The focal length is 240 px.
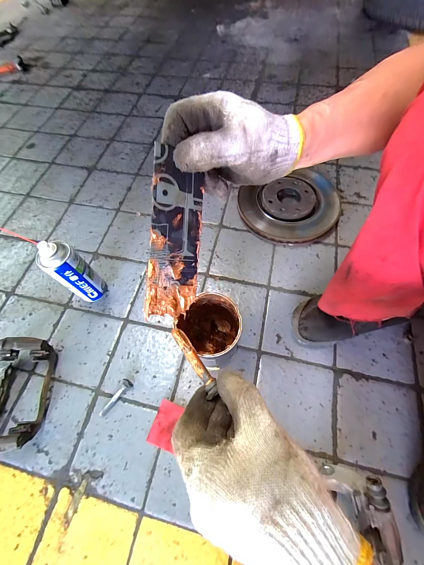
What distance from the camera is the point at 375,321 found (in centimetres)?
44.5

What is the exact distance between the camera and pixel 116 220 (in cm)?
68.4

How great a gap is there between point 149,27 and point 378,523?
2053 millimetres

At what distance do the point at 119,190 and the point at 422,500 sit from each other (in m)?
0.95

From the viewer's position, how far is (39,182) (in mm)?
774

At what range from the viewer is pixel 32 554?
1.234 ft

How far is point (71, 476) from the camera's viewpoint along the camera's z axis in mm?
422

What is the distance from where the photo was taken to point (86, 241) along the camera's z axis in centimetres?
65.6

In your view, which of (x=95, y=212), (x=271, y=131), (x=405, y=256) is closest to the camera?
(x=271, y=131)

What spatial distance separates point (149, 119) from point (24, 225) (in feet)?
1.89

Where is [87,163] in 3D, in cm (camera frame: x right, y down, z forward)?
(-42.5, -40.4, 80.4)

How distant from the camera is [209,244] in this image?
63.4cm

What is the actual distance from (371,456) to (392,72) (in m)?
0.57

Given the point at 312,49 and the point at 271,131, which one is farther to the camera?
the point at 312,49

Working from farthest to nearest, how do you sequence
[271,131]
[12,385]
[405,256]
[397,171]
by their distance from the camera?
[12,385] > [405,256] > [271,131] > [397,171]

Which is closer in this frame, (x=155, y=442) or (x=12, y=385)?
(x=155, y=442)

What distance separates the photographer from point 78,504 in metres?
0.40

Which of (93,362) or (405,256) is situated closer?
(405,256)

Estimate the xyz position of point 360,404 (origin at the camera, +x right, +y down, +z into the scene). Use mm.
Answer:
(283, 234, 450)

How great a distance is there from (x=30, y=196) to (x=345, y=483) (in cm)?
103.9

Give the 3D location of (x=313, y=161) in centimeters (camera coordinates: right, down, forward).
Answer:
(12.6, -15.1, 29.6)

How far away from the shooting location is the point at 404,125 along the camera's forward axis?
0.642 ft

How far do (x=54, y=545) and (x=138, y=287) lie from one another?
0.47 meters
